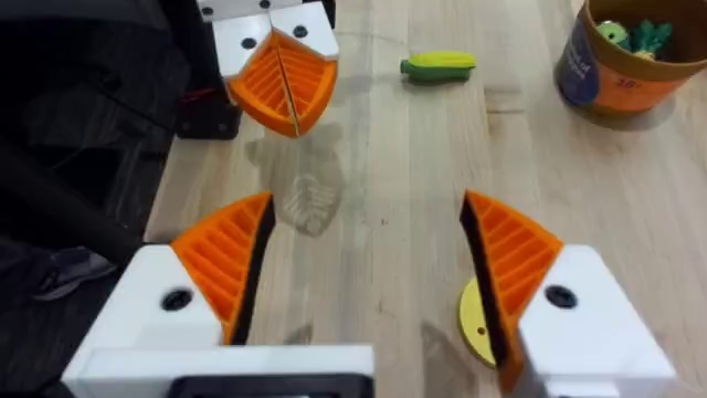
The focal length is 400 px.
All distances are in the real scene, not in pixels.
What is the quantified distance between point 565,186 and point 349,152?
236 millimetres

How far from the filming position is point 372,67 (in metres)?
0.514

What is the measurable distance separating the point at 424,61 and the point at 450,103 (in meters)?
0.058

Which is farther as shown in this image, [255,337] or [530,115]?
[530,115]

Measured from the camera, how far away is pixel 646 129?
18.51 inches

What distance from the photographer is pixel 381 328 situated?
14.31 inches

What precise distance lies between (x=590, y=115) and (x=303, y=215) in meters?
0.357

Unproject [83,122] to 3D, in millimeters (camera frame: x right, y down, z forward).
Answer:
(-1063, -275, 1561)

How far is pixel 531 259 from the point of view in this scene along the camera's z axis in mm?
135

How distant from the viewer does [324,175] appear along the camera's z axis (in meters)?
0.439

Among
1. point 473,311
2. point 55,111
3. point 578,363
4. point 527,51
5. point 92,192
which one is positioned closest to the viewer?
point 578,363

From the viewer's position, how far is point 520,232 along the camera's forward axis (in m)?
0.147

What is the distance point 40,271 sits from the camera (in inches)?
43.73

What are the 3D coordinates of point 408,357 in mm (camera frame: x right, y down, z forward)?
(44, 144, 352)

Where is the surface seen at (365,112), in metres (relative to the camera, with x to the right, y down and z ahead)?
(0.008, -0.096, 0.481)

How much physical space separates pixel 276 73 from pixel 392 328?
238 mm

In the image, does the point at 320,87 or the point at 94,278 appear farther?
the point at 94,278

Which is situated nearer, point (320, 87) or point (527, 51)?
point (320, 87)

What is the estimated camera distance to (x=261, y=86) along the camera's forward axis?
0.911ft

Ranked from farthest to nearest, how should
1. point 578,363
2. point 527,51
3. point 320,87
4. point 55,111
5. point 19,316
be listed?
1. point 55,111
2. point 19,316
3. point 527,51
4. point 320,87
5. point 578,363

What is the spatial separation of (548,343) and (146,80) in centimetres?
188.7

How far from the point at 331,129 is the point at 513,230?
0.343 metres

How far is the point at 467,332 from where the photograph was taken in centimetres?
34.8
